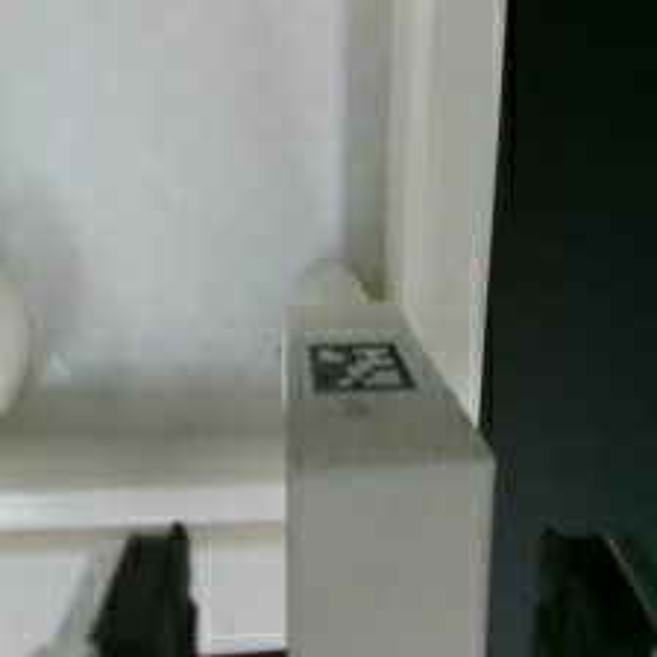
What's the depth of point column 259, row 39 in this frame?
Seen from the camera, point column 259, row 39 lies at a depth of 0.152 metres.
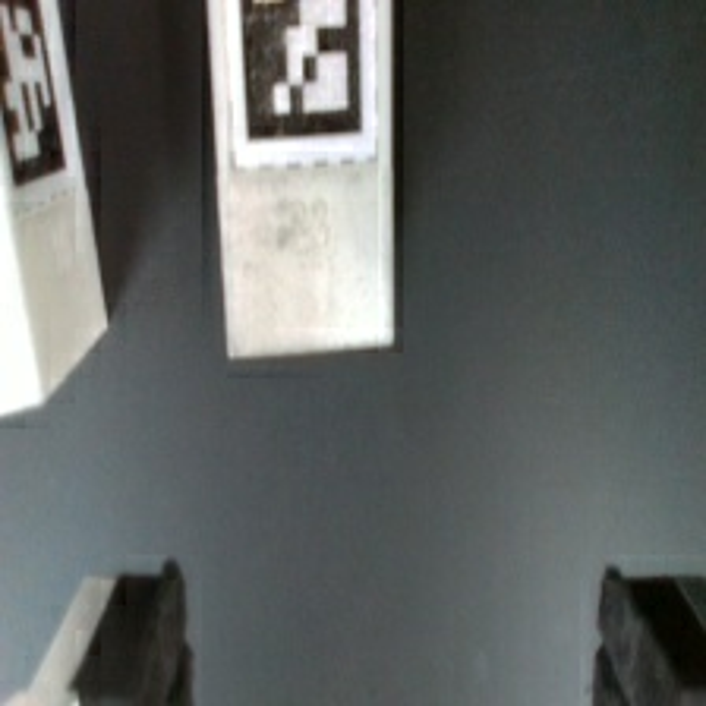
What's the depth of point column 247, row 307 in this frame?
Seen from the camera, point column 247, row 307 lies at a depth of 0.088 metres.
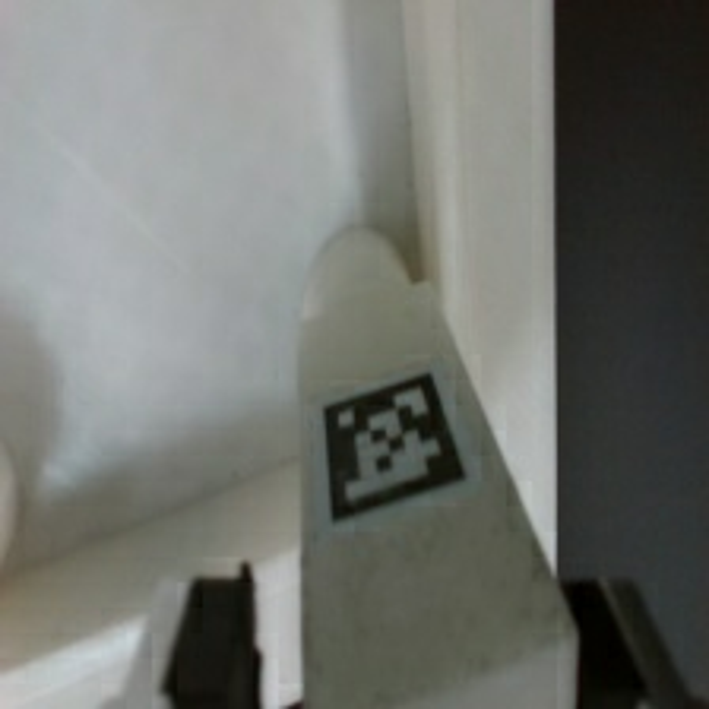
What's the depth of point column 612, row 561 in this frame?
Seen from the camera, point column 612, row 561 lies at a depth of 0.179 metres.
